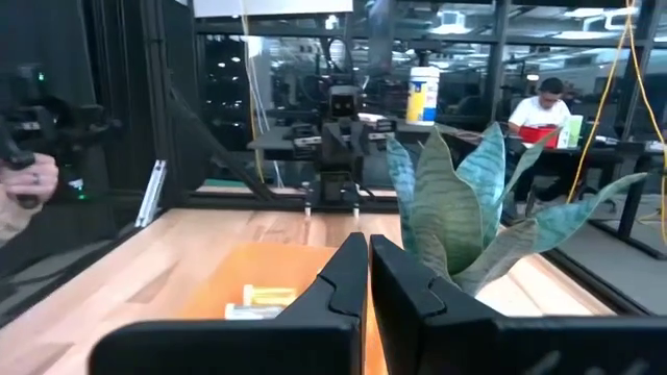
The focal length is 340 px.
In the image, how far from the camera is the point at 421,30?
3076 millimetres

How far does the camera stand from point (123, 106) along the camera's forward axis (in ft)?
6.651

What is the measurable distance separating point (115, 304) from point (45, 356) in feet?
0.282

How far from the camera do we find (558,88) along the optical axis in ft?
7.296

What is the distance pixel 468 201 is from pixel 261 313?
271mm

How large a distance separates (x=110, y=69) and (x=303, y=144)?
1984 mm

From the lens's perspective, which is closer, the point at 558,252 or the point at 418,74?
the point at 558,252

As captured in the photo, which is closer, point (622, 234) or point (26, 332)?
point (26, 332)

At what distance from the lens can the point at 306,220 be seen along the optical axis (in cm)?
71.7

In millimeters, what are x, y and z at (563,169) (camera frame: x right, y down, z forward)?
(1543, -131, 2304)

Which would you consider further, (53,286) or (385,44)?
(385,44)

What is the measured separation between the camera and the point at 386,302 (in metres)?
0.080

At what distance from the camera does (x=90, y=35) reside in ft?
6.377

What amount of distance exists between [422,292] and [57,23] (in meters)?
2.437

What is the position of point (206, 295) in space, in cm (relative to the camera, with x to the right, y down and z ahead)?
(-13.8, 11.2, 35.2)

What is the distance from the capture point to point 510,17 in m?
3.092

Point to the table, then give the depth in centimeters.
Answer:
[596,152], 209.3 centimeters

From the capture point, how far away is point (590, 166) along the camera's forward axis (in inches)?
90.67
